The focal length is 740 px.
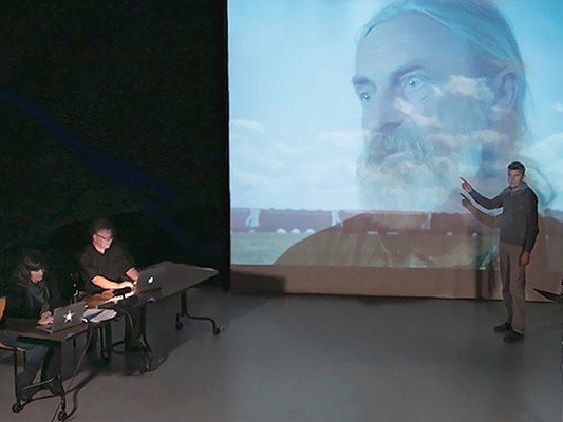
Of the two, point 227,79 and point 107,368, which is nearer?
point 107,368

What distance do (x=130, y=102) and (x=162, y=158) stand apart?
1.88ft

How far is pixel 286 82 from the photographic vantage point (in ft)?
22.2

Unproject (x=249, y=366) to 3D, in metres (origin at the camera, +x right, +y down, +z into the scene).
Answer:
(-0.22, 1.07, 5.09)

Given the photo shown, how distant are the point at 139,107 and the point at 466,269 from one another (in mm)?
3296

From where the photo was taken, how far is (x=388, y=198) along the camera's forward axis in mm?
6754

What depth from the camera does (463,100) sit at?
660cm

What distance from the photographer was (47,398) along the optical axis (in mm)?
4517

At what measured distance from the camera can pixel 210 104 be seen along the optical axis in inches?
266

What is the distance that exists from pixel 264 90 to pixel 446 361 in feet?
9.74

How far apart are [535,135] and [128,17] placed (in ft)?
12.2

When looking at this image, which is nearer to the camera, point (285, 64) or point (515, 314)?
point (515, 314)

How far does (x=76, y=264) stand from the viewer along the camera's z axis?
6350mm

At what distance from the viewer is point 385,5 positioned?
6.58m

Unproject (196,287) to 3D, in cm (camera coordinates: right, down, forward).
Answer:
(-79, 72, 695)

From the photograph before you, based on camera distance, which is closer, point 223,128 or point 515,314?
point 515,314

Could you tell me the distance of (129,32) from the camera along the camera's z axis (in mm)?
6544

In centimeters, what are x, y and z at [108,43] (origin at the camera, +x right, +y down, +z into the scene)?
(-152, -147, 651)

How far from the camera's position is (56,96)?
252 inches

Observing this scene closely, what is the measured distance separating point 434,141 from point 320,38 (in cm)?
138

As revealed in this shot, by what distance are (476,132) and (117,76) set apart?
3.22 m
